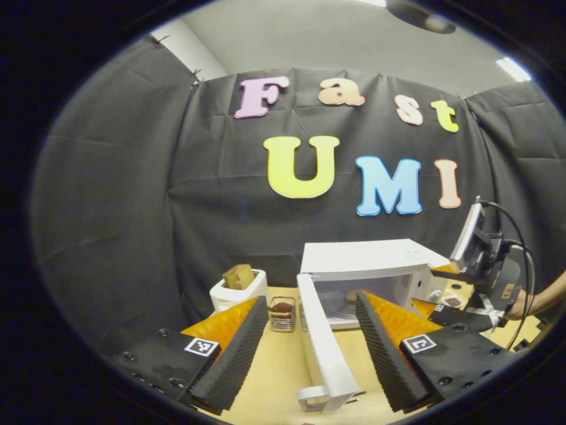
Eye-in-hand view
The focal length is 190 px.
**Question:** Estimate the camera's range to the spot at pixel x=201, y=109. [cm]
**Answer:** 85.1

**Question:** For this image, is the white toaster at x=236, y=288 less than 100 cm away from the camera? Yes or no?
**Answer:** yes

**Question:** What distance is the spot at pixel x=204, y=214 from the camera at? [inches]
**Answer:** 32.4

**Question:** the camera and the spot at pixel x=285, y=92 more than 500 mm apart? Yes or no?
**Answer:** yes

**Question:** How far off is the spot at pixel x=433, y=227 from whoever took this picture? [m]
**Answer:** 0.788

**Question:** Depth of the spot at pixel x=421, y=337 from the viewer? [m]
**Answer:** 0.051

